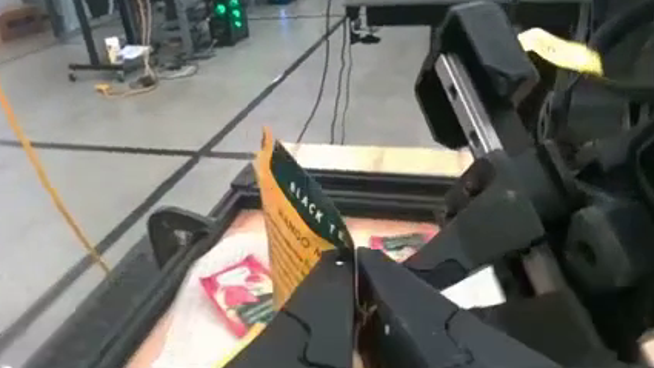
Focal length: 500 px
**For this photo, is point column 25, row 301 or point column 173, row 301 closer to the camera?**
point column 173, row 301

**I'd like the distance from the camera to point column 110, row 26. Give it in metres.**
4.29

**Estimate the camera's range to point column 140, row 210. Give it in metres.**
2.25

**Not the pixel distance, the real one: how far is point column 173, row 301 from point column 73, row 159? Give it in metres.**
2.70

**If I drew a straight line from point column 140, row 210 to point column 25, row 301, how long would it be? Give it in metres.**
0.63

